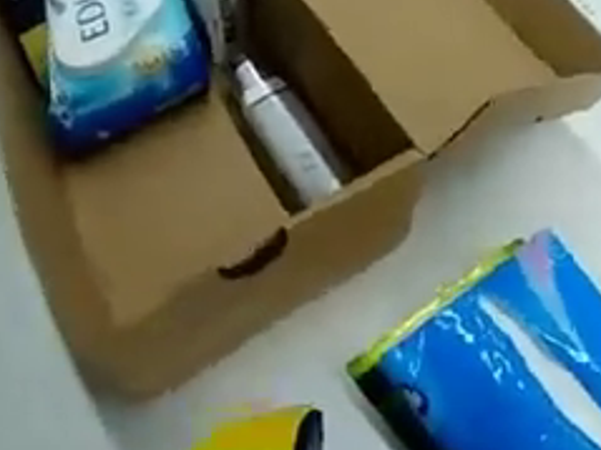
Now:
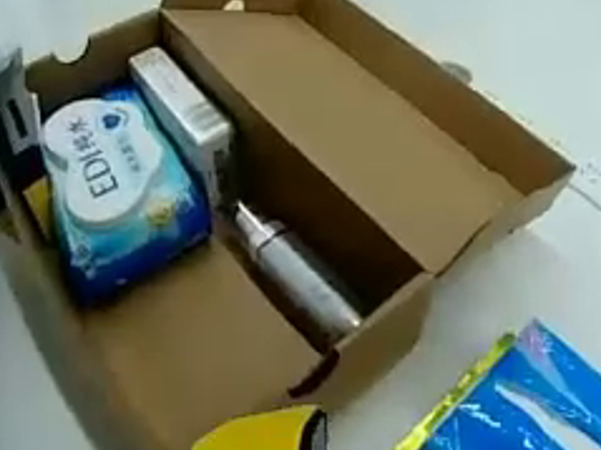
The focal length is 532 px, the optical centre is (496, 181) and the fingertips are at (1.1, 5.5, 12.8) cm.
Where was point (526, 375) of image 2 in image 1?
[519, 293]
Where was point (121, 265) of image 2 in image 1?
[103, 115]
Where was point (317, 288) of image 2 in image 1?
[307, 156]
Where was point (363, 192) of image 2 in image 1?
[365, 50]
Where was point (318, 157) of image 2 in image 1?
[323, 10]
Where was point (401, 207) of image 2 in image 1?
[406, 74]
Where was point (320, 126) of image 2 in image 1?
out of view
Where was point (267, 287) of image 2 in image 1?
[256, 149]
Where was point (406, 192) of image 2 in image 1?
[419, 58]
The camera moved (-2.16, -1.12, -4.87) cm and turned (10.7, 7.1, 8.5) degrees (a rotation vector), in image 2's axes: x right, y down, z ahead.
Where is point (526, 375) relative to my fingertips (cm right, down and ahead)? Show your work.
In image 1: (519, 293)
Lens distortion: small
Without the rotation = (519, 293) rotated by (-10.7, -7.1, -8.5) degrees = (477, 402)
Disparity in x = 477 − 526 = -49 px
Pixels from centre = 477 − 496 = -19 px
Depth = (focal length × move right − pixels from centre × move ahead) / disparity = (532 × (-2.16) − (-19) × (-4.87)) / (-49) = (-1149.12 − 92.53) / (-49) = -1241.65 / (-49) = 25.3 cm
Right of the camera ≈ 1.5 cm
Down from the camera ≈ 9.7 cm
From the fingertips = (right, down, depth) − fingertips = (1.5, 9.7, 25.3) − (1.1, 5.5, 12.8) = (0.4, 4.2, 12.5) cm
If I closed now, would that point be between the fingertips? no
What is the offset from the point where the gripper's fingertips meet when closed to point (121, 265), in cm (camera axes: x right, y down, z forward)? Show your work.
In image 1: (103, 115)
Lens distortion: too large to triangulate
Estimated depth ≈ 24.9 cm
Right of the camera ≈ -21.7 cm
Down from the camera ≈ 4.8 cm
From the fingertips = (right, down, depth) − fingertips = (-21.7, 4.8, 24.9) − (1.1, 5.5, 12.8) = (-22.8, -0.7, 12.1) cm
If I closed now, would that point be between the fingertips? no
